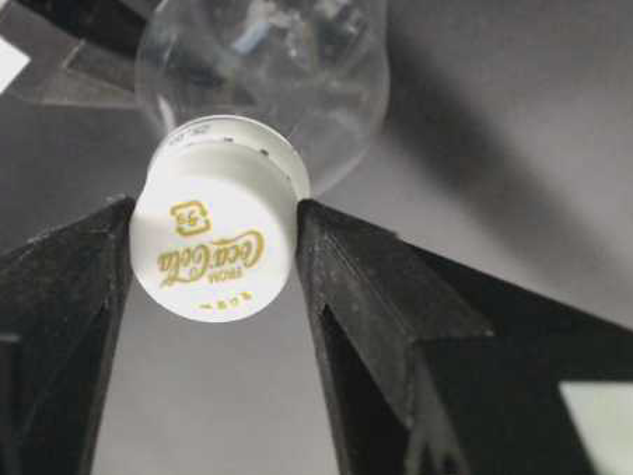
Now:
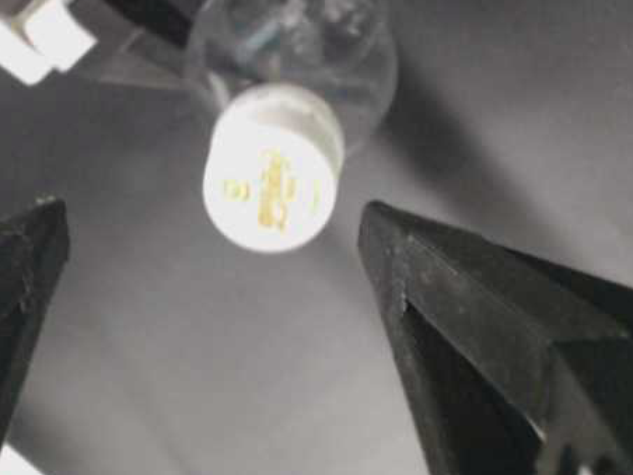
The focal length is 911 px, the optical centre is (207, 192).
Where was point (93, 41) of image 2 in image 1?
[25, 59]
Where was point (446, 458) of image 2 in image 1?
on the gripper
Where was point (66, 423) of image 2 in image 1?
hidden
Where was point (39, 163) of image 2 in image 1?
[16, 189]
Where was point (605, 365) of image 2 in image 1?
on the gripper
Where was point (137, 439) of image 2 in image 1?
out of view
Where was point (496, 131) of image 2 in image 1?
[524, 127]
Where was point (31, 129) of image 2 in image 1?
[3, 153]
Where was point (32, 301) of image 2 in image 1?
on the gripper
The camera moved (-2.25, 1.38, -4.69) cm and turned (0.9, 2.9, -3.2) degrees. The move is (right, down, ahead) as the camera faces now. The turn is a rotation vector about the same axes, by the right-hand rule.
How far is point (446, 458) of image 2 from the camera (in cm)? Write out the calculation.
In image 1: it moves with the camera, so can't triangulate
Estimated depth ≈ 12.0 cm
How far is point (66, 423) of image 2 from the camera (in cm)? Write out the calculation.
In image 1: hidden, so can't triangulate
Estimated depth ≈ 51.7 cm
